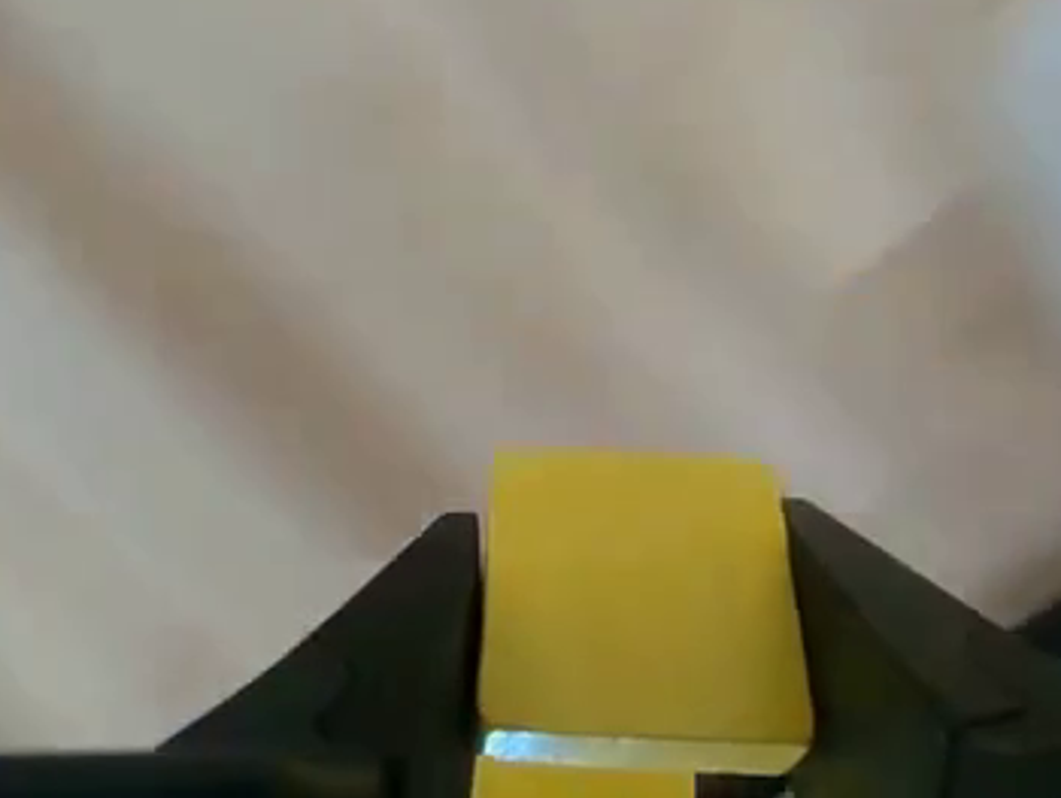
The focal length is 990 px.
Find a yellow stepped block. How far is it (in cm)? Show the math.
Position in the image: (638, 617)
Edges: (485, 604), (794, 618)
Size in pixels = sqrt((794 - 485)^2 + (618 - 604)^2) = 309 px
Physical size: about 2.8 cm
Distance = focal length * physical size / size in pixels = 990 * 2.8 / 309 = 9.0 cm
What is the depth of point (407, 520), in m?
0.245
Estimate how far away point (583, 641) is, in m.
0.088
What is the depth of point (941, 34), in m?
0.209
